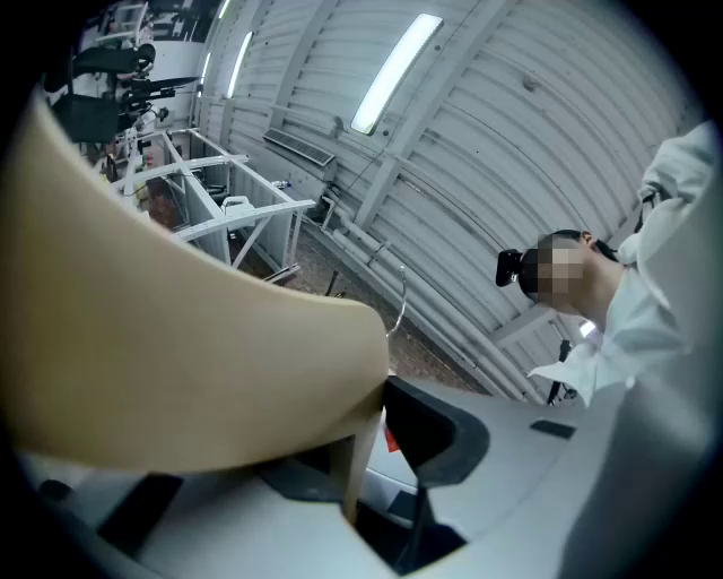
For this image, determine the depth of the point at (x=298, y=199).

5.7ft

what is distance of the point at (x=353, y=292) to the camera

5.4ft

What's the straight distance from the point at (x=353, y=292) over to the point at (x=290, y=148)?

5.9ft

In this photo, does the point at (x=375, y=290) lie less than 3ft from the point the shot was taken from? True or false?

false

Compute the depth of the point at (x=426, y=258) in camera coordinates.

5.5ft

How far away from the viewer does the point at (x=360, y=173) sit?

5.3ft

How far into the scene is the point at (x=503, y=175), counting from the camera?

3.2ft

